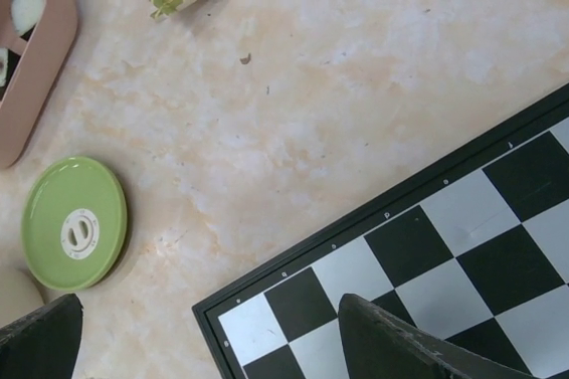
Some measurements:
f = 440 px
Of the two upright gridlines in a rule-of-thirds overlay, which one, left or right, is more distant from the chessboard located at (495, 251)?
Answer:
left
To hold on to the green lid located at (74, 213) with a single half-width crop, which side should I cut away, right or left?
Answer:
right
